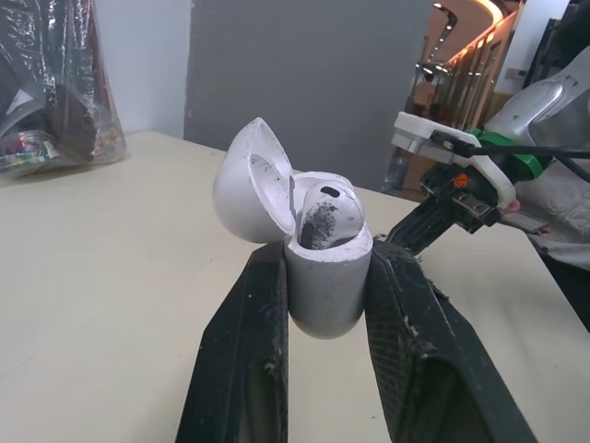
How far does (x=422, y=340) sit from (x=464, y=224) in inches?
10.24

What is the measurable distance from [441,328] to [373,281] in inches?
0.78

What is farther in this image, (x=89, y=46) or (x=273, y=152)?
(x=89, y=46)

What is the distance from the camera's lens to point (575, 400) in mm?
261

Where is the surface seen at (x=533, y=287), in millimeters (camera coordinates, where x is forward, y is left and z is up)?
(411, -270, -76)

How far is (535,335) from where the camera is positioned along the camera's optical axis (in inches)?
12.85

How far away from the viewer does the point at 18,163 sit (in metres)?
0.424

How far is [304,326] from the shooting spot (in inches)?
3.43

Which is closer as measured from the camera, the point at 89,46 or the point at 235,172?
the point at 235,172

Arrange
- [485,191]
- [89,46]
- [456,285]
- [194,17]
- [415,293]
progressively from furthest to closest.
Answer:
1. [194,17]
2. [89,46]
3. [456,285]
4. [485,191]
5. [415,293]

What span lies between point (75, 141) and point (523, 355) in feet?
1.824

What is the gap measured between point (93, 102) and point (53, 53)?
0.077 m

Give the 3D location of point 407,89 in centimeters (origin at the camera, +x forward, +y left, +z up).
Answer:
(84.6, -25.9, 30.5)

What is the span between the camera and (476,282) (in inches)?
15.63

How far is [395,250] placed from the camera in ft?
0.268

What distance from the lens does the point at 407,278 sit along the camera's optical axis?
2.83 inches

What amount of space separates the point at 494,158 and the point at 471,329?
0.822 feet

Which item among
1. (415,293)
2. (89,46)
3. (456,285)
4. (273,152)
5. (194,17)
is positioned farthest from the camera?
(194,17)

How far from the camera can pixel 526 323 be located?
0.341 meters

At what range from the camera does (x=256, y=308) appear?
0.216ft

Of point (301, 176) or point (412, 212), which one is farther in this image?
point (412, 212)

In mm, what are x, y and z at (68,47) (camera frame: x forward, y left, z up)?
(474, 300, 228)

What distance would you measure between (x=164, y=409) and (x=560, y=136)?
0.335 metres
